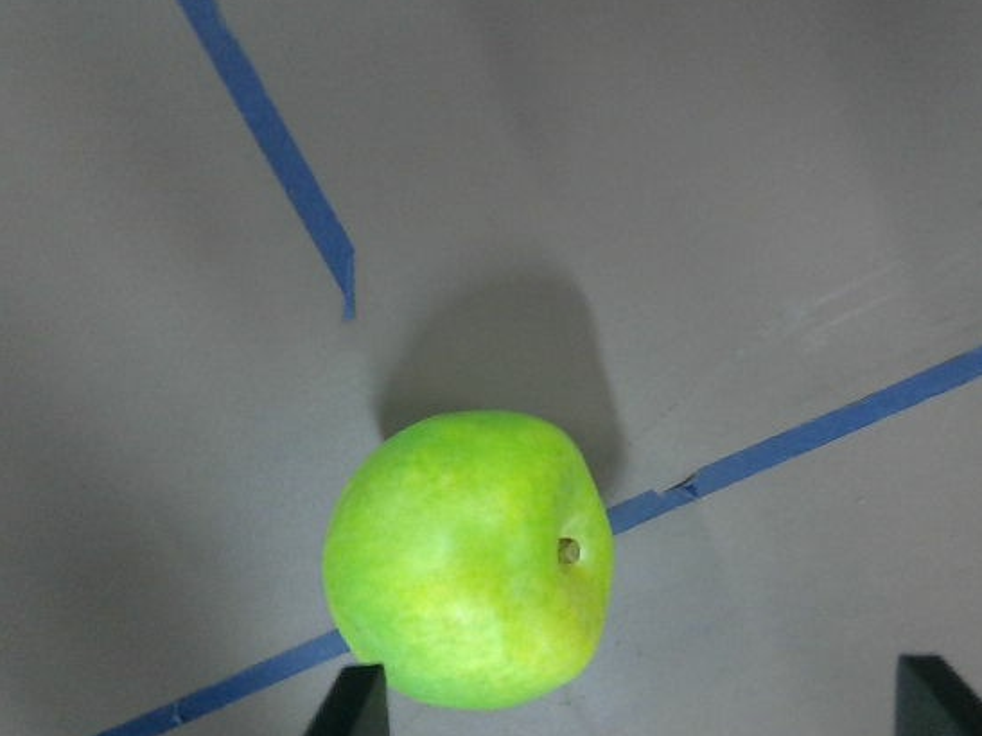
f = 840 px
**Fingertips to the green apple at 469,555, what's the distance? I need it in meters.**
roughly 0.062 meters

